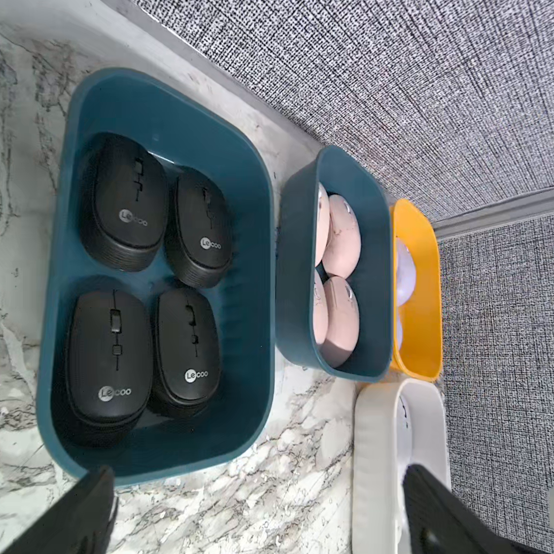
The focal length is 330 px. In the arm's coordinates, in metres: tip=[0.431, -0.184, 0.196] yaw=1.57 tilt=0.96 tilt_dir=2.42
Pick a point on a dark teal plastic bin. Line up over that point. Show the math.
Dark teal plastic bin: at (245, 195)
Going straight down, the gripper lands at: (86, 419)
Gap right in the image ≈ 0.128 m
Gap up in the image ≈ 0.179 m
Image right, in the arm's axes = (cos(yaw), sin(yaw)) = (cos(1.57), sin(1.57)) = (0.001, 1.000)
Image up, in the arm's axes = (-sin(yaw), cos(yaw)) = (-1.000, 0.001)
Move = gap right × image right + gap up × image up = 0.128 × (0.001, 1.000) + 0.179 × (-1.000, 0.001) = (-0.179, 0.128) m
New position = tip + move = (0.431, -0.184) + (-0.179, 0.128) = (0.252, -0.056) m
Distance to move = √((-0.179)² + 0.128²) = 0.220 m
Already lined up (within 0.02 m)? 0.220 ≥ 0.02, so no
